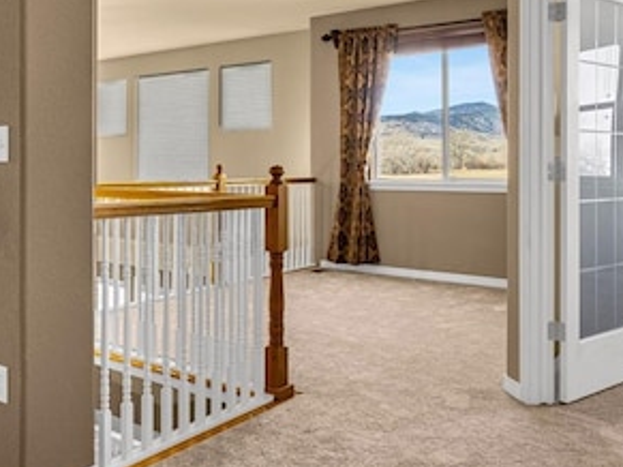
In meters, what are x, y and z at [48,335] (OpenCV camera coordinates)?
(-0.84, 0.32, 2.16)

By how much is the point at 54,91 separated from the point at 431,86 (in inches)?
200

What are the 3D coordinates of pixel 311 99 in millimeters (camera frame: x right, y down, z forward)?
(-10, -1453, 7275)

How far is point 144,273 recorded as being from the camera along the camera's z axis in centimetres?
270

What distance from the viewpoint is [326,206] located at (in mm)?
7295

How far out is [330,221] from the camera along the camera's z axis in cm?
726

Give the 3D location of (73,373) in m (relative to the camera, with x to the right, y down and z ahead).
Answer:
(-0.79, 0.46, 2.28)

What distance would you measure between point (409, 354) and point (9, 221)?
8.75 feet

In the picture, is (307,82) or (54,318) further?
(307,82)

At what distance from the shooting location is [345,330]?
15.5ft

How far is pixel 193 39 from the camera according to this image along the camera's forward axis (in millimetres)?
8245

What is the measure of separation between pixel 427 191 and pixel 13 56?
507cm

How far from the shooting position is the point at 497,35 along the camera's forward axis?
600 cm

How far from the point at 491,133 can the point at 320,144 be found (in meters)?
1.80

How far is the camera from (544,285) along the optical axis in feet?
10.5

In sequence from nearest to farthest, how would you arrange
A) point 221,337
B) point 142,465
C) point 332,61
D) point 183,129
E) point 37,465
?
point 37,465, point 142,465, point 221,337, point 332,61, point 183,129

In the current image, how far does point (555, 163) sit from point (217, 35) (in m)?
5.73

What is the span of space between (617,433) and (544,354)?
1.41ft

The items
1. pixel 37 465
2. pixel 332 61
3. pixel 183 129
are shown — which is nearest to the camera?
pixel 37 465

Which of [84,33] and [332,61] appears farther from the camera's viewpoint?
[332,61]

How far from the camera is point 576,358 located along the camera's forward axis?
333cm

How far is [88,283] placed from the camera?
2309 millimetres

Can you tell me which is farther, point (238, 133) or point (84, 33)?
point (238, 133)
